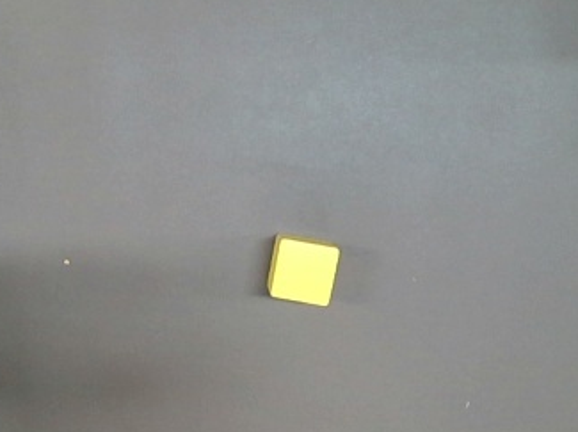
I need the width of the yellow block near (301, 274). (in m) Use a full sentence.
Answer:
The yellow block near (301, 274) is roughly 0.053 m across.
